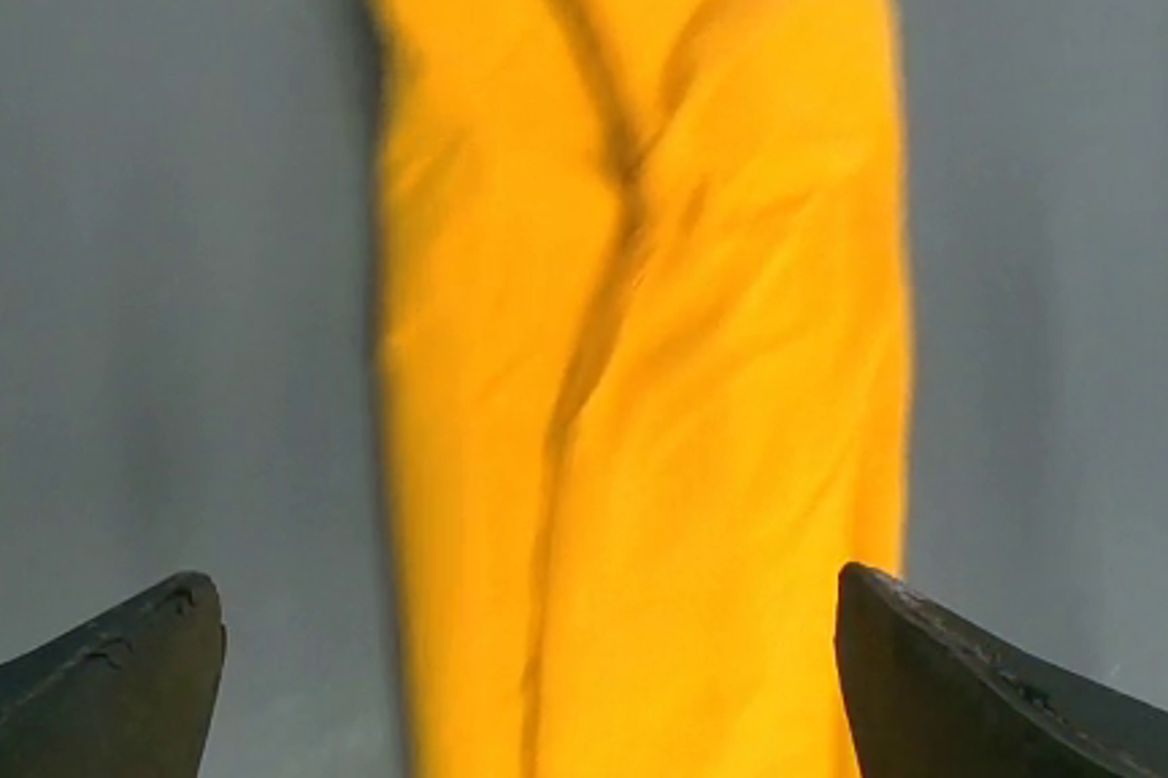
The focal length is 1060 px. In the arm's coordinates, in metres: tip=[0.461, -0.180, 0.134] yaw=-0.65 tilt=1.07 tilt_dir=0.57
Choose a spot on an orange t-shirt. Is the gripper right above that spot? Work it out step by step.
Orange t-shirt: at (666, 433)
Going straight down, the gripper lands at: (274, 586)
Offset right in the image: about 0.105 m
Offset up in the image: about 0.041 m
Image right, in the arm's axes = (cos(yaw), sin(yaw)) = (cos(-0.65), sin(-0.65)) = (0.796, -0.605)
Image up, in the arm's axes = (-sin(yaw), cos(yaw)) = (0.605, 0.796)
Move = offset right * image right + offset up * image up = 0.105 * (0.796, -0.605) + 0.041 * (0.605, 0.796) = (0.108, -0.031) m
Goal = tip + move = (0.461, -0.180) + (0.108, -0.031) = (0.569, -0.211) m
Distance to move = sqrt(0.108^2 + (-0.031)^2) = 0.112 m
Lined up (within 0.02 m)? 0.112 >= 0.02, so no
